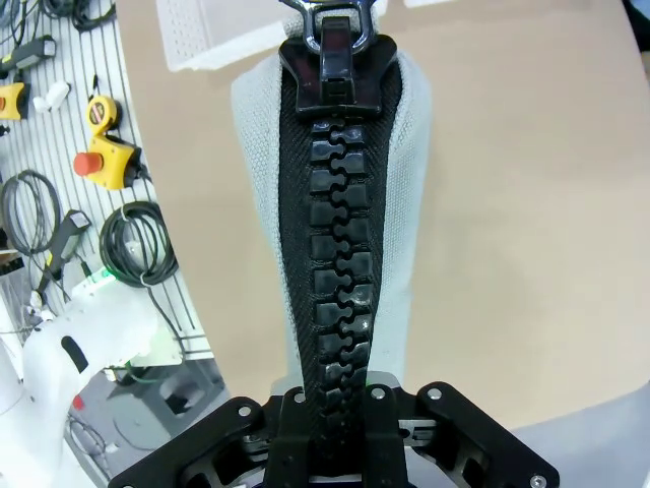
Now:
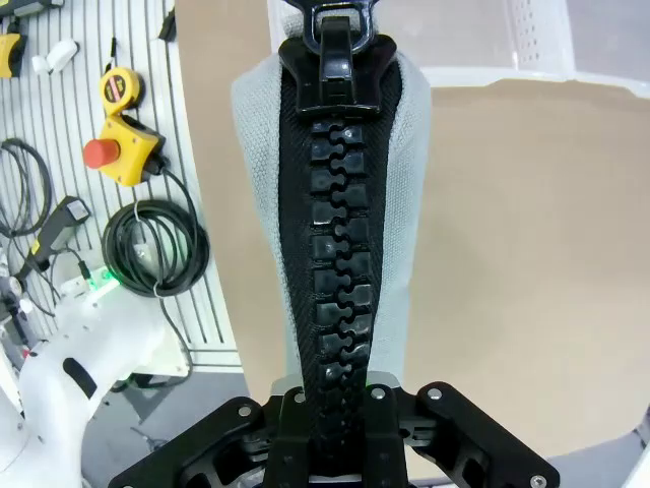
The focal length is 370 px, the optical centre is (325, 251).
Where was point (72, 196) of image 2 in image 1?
[75, 210]
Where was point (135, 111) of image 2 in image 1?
[117, 131]
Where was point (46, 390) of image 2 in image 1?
[40, 357]
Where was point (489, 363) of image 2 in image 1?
[431, 302]
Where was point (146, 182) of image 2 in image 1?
[130, 187]
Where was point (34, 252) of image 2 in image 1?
[48, 264]
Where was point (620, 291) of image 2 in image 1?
[568, 206]
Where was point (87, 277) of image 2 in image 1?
[89, 274]
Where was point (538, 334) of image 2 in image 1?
[480, 265]
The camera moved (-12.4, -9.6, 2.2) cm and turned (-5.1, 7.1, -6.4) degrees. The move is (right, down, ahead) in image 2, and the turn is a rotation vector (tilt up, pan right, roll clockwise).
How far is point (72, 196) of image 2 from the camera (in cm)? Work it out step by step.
Same point in image 1: (75, 210)
Lens distortion: too large to triangulate
Depth by eye ~ 49.2 cm
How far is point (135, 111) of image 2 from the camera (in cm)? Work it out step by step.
Same point in image 1: (117, 131)
Lens distortion: too large to triangulate
Depth by eye ~ 45.5 cm
